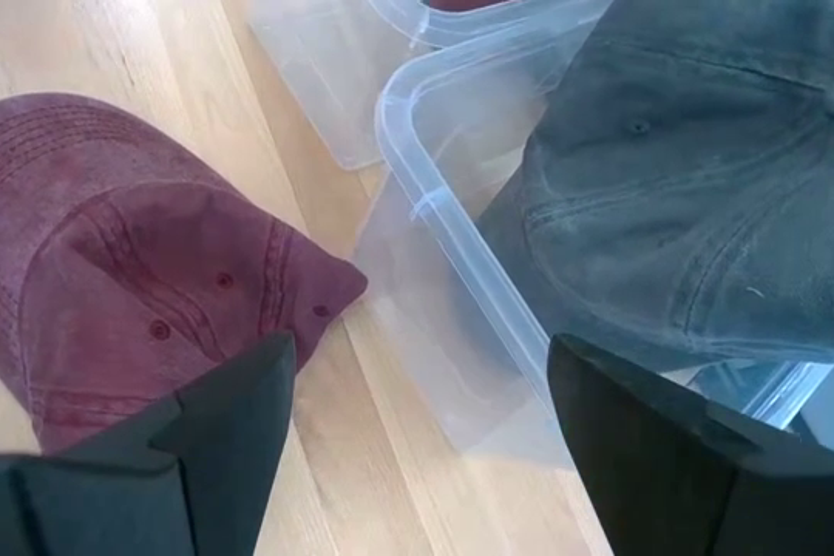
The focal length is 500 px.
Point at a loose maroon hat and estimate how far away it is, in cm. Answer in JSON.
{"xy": [118, 264], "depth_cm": 22.1}
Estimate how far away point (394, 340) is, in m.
0.313
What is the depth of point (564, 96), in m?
0.232
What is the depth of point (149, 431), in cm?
6.3
